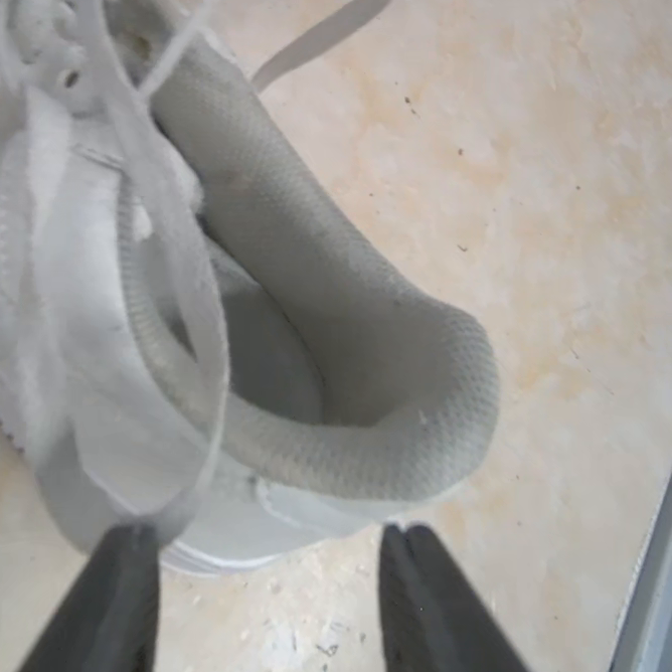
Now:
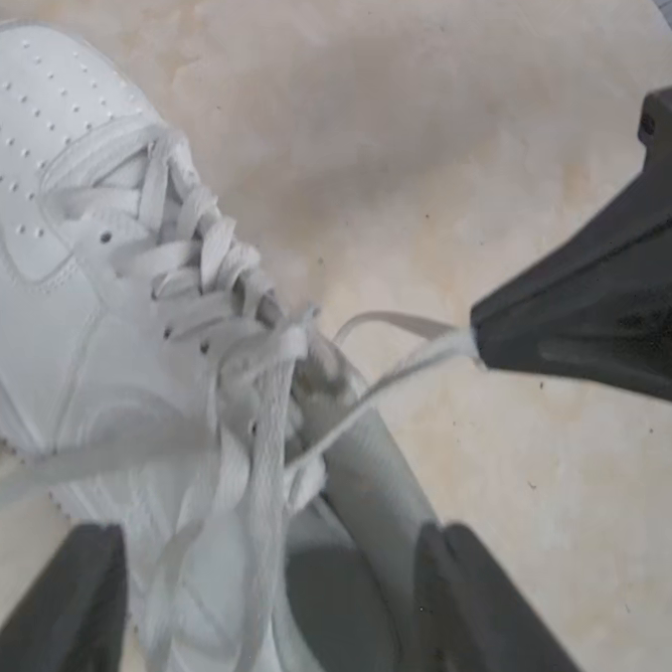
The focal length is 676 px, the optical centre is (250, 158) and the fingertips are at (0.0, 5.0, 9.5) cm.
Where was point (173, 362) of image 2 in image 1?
out of view
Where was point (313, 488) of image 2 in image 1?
[184, 197]
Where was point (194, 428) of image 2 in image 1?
out of view
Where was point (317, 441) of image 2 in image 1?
[147, 74]
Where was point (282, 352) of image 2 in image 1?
out of view
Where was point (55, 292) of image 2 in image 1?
out of view
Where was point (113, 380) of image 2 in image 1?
out of view
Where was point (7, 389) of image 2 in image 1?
out of view
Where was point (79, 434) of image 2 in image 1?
out of view
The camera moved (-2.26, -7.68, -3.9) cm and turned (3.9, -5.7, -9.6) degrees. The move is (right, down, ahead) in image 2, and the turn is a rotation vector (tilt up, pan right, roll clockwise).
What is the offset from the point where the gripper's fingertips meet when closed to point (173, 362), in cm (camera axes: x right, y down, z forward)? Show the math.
Same point in image 1: out of view, so can't triangulate
Depth ≈ 19.6 cm
Right of the camera ≈ -2.2 cm
Down from the camera ≈ 5.5 cm
Offset = (right, down, depth) − fingertips = (-2.2, 5.5, 19.6) − (0.0, 5.0, 9.5) = (-2.2, 0.5, 10.1) cm
If I closed now, would that point be between the fingertips? no
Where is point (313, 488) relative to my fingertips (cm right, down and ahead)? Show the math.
Same point in image 1: (184, 197)
Lens distortion: small
With the camera's turn undone = (184, 197) rotated by (-3.9, 5.7, 9.6) degrees = (242, 237)
Disparity in y = 237 − 488 = -251 px
Pixels from centre = 237 − 158 = 79 px
Depth = (focal length × move down − pixels from centre × move ahead) / disparity = (676 × (-7.68) − 79 × (-3.9)) / (-251) = (-5191.68 − (-308.1)) / (-251) = -4883.58 / (-251) = 19.5 cm
Right of the camera ≈ 1.8 cm
Down from the camera ≈ 8.8 cm
Offset = (right, down, depth) − fingertips = (1.8, 8.8, 19.5) − (0.0, 5.0, 9.5) = (1.8, 3.8, 10.0) cm
If I closed now, would that point be between the fingertips? no
